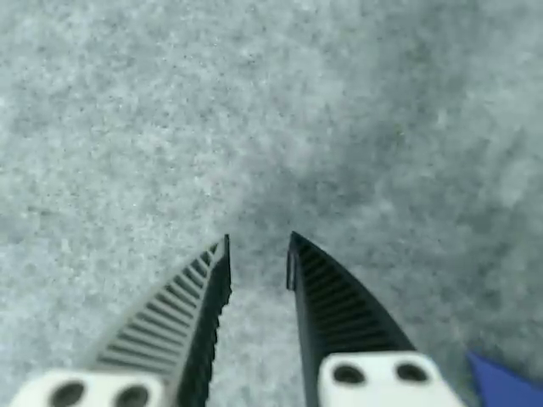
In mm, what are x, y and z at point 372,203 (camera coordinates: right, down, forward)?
(36, 1, 124)

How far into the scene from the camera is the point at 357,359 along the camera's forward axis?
0.074 metres

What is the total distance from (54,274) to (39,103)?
6.0 cm

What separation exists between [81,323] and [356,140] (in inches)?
4.54

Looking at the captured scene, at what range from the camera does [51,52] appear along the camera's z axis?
0.132 metres

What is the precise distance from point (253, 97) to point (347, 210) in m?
0.048

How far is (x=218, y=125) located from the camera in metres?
0.128

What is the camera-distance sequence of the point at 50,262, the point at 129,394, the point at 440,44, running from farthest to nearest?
the point at 50,262
the point at 440,44
the point at 129,394

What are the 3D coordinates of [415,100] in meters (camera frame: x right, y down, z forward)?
(0.047, -0.031, 0.120)

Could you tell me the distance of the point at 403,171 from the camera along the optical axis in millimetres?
122

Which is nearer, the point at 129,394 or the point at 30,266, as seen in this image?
the point at 129,394

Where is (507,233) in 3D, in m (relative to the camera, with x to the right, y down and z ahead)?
(0.077, 0.011, 0.121)

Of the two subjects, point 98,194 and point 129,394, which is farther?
point 98,194

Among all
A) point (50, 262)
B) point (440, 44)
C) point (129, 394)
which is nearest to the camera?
point (129, 394)

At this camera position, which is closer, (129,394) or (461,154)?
(129,394)

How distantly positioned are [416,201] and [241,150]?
58 mm

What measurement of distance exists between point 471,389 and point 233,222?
9.5cm

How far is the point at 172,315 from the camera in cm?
9.0

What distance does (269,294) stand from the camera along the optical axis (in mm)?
130

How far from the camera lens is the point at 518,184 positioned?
119 millimetres

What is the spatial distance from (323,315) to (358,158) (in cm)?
5.4

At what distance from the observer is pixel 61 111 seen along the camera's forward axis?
0.437 feet

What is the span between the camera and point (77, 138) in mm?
133
